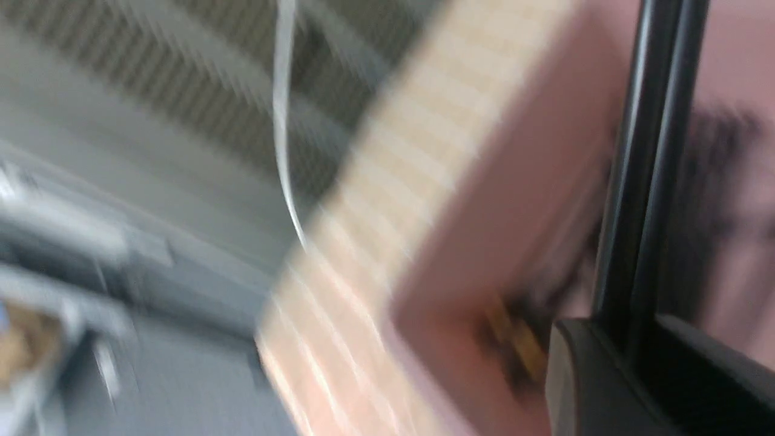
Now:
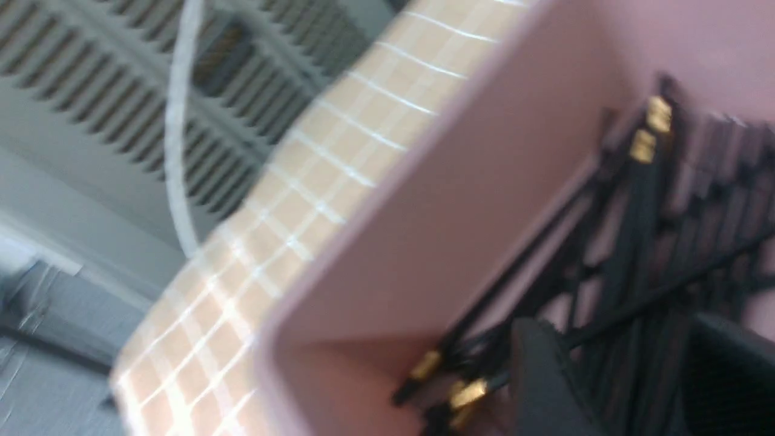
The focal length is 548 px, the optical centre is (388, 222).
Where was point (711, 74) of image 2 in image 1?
[706, 91]
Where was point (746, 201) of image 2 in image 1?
[731, 185]
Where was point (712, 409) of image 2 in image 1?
on the gripper
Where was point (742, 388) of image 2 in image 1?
on the gripper
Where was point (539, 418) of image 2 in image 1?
on the gripper
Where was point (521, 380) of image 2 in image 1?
on the gripper
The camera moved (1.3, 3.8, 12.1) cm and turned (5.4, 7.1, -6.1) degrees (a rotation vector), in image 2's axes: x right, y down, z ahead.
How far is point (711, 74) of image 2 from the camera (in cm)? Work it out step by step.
In image 1: (706, 91)
Lens distortion: small
With the camera's turn undone = (706, 91) rotated by (-5.4, -7.1, 6.1) degrees = (626, 179)
Disparity in y = 179 - 74 = 105 px
Pixels from centre = 179 - 222 = -43 px
Depth = (focal length * move down - pixels from centre * move ahead) / disparity = (548 * 3.8 - (-43) * 12.1) / 105 = (2082.4 - (-520.3)) / 105 = 2602.7 / 105 = 24.8 cm
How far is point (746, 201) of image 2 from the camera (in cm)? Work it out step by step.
In image 1: (731, 185)
Lens distortion: small
With the camera's turn undone = (731, 185) rotated by (-5.4, -7.1, 6.1) degrees = (642, 268)
Disparity in x = 642 - 746 = -104 px
Pixels from centre = 642 - 388 = 254 px
Depth = (focal length * move right - pixels from centre * move ahead) / disparity = (548 * 1.3 - 254 * 12.1) / (-104) = (712.4 - 3073.4) / (-104) = -2361 / (-104) = 22.7 cm
